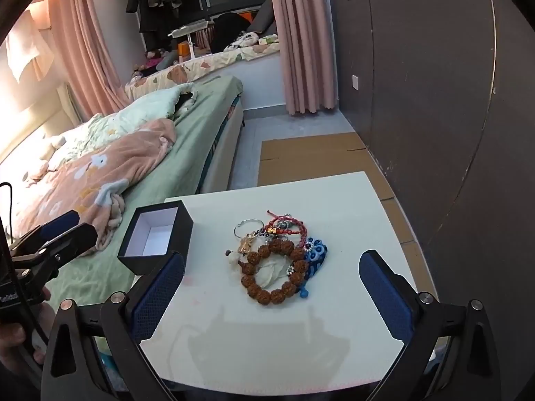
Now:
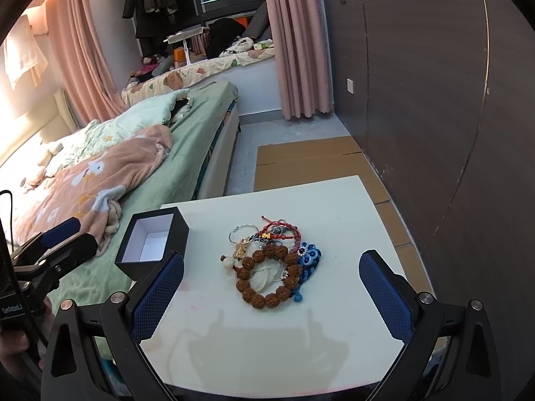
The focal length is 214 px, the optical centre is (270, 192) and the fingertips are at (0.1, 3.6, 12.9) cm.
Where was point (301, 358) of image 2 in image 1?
[302, 354]
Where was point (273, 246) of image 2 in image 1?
[278, 241]
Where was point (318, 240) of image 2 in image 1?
[324, 236]
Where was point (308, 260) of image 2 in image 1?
[314, 255]
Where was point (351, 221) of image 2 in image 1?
[357, 216]
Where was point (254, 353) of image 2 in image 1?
[258, 350]
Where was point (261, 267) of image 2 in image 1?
[267, 262]
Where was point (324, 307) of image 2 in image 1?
[329, 304]
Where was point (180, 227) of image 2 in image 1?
[184, 221]
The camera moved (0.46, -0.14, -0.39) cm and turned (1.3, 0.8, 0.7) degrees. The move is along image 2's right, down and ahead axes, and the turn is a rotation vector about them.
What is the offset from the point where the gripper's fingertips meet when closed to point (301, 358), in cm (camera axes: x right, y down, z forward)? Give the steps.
Match in image 1: (302, 354)
Lens distortion: too large to triangulate
Depth by eye ≈ 19.5 cm
Right of the camera ≈ 3.6 cm
Down from the camera ≈ 19.7 cm
From the fingertips = (right, down, depth) - fingertips = (3.6, 19.7, 19.5) - (0.1, 3.6, 12.9) = (3.5, 16.1, 6.6) cm
If I closed now, would that point be between the fingertips? no
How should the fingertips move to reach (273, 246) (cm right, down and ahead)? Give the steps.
Match in image 1: (278, 241)
Lens distortion: small
With the camera's turn undone = (278, 241) rotated by (-1.3, -0.8, -0.7) degrees = (276, 246)
Shift in x = 276 - 273 = 3 px, too small to triangulate
Depth by eye ≈ 29.3 cm
Right of the camera ≈ 0.4 cm
Down from the camera ≈ 7.6 cm
From the fingertips = (right, down, depth) - fingertips = (0.4, 7.6, 29.3) - (0.1, 3.6, 12.9) = (0.3, 4.0, 16.4) cm
If I closed now, would that point be between the fingertips? no
